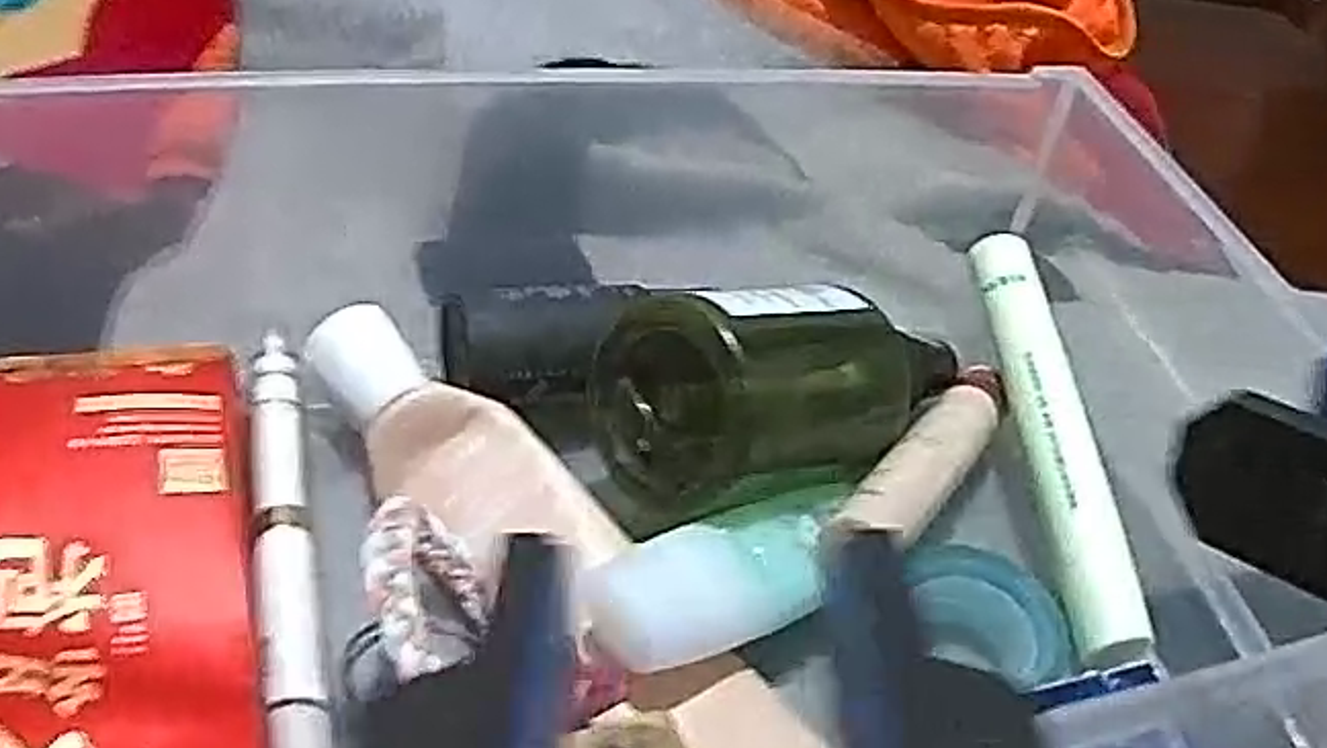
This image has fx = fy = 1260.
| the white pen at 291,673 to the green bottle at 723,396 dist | 92 millimeters. |
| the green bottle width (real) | 37 millimeters. |
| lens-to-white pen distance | 193 millimeters. |
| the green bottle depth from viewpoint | 229 millimeters. |
